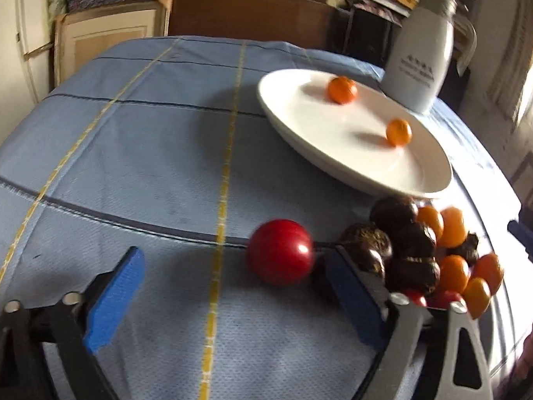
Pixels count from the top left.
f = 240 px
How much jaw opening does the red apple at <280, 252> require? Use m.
I'd put it at 0.04 m.
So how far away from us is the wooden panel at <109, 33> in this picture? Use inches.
The camera is 35 in from the wooden panel at <109, 33>.
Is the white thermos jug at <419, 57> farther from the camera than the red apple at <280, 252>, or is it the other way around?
It would be the white thermos jug.
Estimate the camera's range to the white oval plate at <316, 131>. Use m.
I'd say 0.26 m.
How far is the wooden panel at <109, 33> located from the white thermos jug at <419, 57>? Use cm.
Roughly 123 cm.
